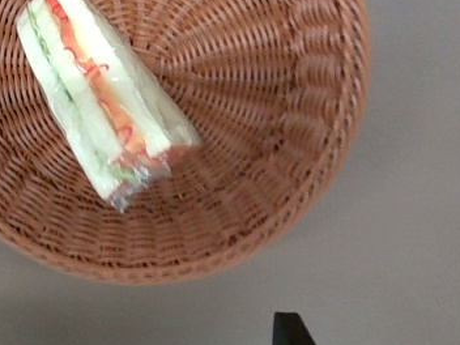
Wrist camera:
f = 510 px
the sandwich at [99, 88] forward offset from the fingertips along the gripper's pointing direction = 12.3cm
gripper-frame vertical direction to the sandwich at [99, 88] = up
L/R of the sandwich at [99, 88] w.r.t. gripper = left
